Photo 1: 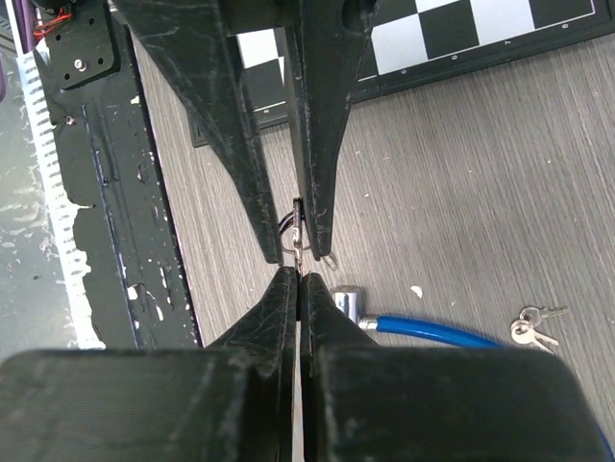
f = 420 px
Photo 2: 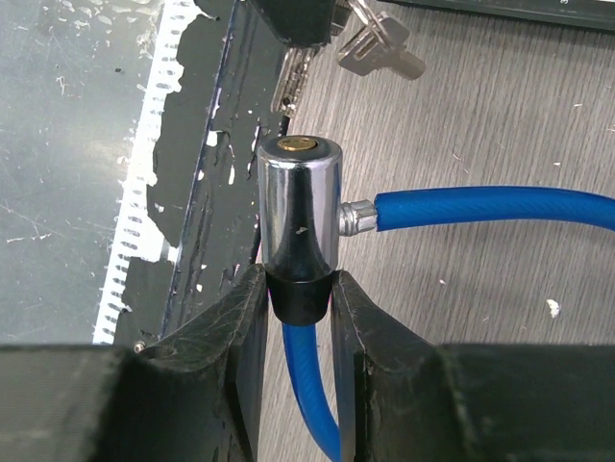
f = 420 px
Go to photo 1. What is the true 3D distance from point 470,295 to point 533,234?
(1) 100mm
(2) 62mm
(2) 62mm
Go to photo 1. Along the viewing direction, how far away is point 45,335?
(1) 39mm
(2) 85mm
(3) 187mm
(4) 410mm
(4) 410mm
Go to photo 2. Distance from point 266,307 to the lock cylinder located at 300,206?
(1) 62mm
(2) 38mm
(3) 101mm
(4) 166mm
(2) 38mm
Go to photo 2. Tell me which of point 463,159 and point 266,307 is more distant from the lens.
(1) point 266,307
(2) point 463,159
(2) point 463,159
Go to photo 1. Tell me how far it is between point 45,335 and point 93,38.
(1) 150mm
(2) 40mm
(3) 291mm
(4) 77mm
(3) 291mm
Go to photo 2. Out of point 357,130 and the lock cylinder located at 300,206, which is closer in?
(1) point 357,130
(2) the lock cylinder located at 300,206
(2) the lock cylinder located at 300,206
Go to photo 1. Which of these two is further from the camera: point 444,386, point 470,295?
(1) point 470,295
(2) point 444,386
(1) point 470,295
